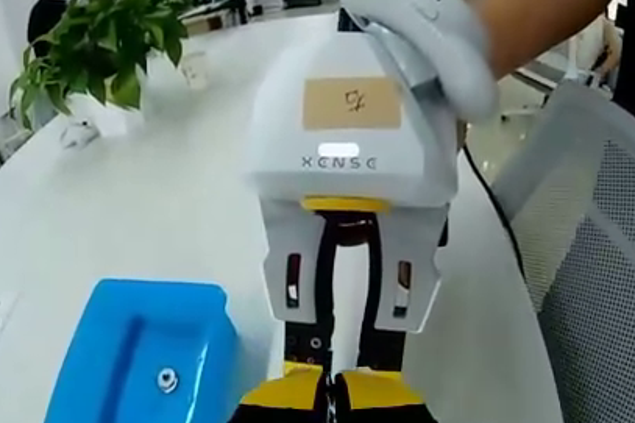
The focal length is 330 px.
**Actual length of the tan sticker @ [334, 103], please.**
2.6 centimetres

**Tell me: the tan sticker @ [334, 103] or the potted plant @ [106, 35], which is nearer the camera?**
the tan sticker

